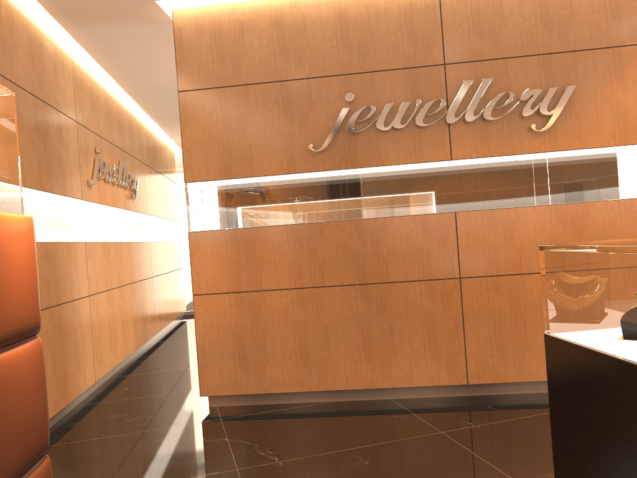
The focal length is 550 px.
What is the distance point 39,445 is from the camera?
2.14m

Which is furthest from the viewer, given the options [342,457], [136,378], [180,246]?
[180,246]

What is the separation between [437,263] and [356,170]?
965mm

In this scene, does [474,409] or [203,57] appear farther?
[203,57]

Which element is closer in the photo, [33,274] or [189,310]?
[33,274]

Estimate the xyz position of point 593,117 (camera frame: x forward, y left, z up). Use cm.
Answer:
(418, -208, 92)

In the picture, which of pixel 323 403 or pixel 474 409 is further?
pixel 323 403

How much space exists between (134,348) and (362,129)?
4.21 m

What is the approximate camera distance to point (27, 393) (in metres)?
2.05

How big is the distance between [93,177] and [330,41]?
284 cm

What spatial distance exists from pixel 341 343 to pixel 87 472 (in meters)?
1.98

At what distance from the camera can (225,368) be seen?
448 centimetres

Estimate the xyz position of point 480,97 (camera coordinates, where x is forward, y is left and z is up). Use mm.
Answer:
(4207, -1236, 1079)

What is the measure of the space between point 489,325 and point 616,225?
3.96 feet

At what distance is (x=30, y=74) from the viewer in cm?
427

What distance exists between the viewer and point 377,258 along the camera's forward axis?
435cm

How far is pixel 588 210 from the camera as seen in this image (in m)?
4.19

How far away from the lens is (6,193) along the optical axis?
2.11 m

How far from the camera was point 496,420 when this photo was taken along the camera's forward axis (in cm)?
375

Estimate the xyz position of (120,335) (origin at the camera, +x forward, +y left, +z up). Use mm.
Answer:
(6204, 2228, -1081)

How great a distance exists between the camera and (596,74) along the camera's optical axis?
4175 millimetres

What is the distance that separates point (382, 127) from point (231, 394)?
2.46 m

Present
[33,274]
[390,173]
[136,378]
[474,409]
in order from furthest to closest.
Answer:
[136,378] → [390,173] → [474,409] → [33,274]
